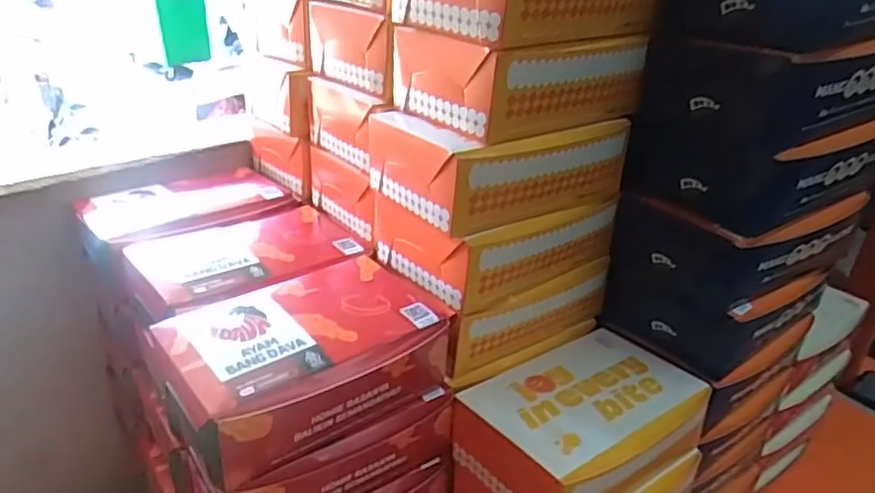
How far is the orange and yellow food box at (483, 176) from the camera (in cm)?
51.2
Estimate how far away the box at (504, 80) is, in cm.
49.5
